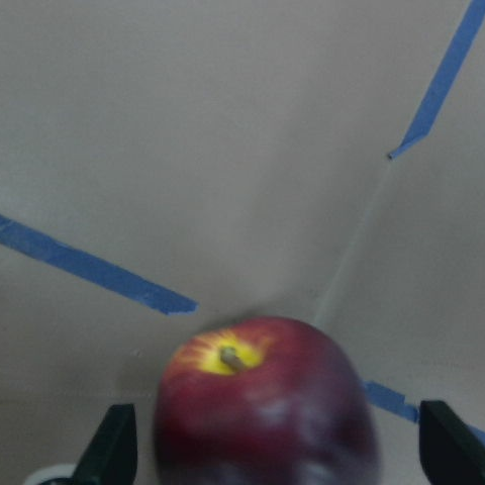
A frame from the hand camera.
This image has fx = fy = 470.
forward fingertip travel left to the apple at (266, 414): 5 millimeters
